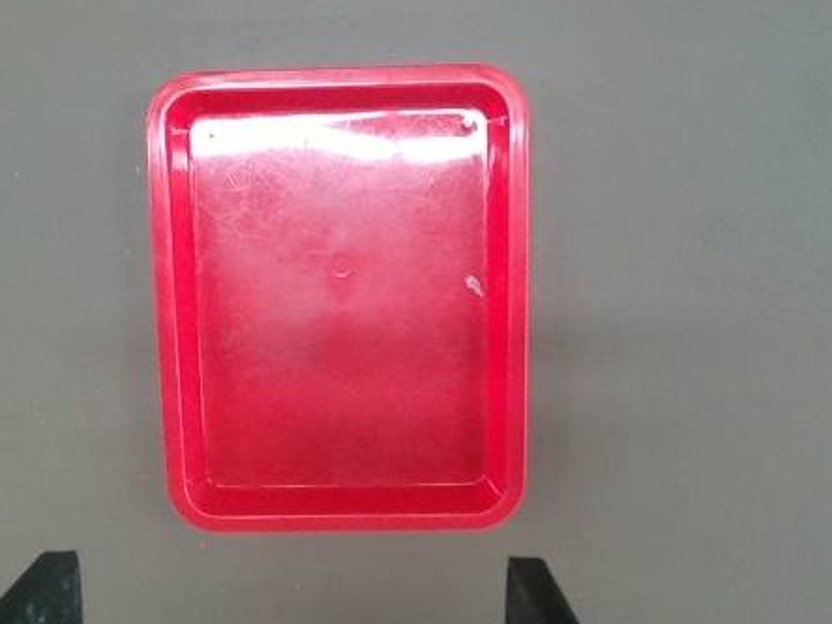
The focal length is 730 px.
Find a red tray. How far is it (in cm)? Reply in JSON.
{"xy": [341, 208], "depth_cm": 53.5}
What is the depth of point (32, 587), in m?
0.131
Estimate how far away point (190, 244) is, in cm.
53.7
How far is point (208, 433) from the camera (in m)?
0.561
